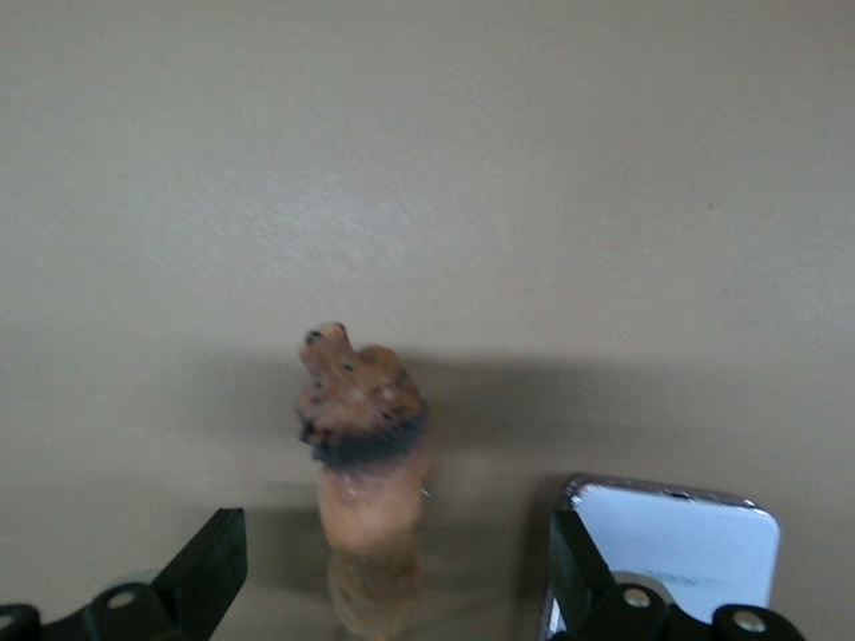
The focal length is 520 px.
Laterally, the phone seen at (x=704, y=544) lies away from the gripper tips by 4.4 in right.
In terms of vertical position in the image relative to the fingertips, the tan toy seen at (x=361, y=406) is further up.
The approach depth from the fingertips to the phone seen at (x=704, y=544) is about 0.9 in.
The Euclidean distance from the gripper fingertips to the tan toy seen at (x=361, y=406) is 2.4 in.
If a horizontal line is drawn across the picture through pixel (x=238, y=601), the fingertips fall above it.
